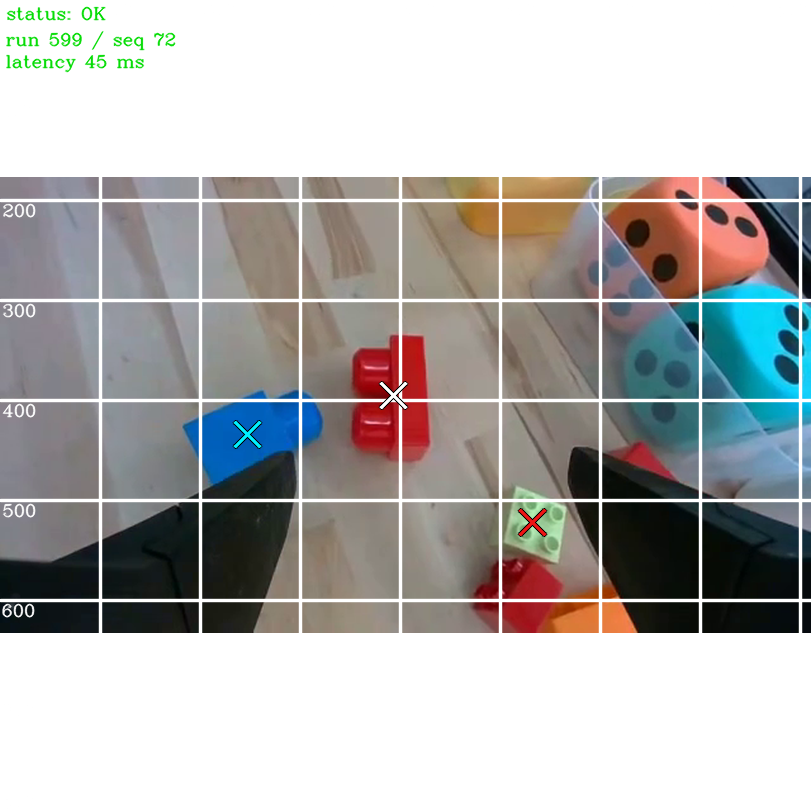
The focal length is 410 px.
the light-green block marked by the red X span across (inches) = 1.4
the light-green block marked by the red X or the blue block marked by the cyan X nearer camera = blue block
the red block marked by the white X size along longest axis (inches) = 2.6
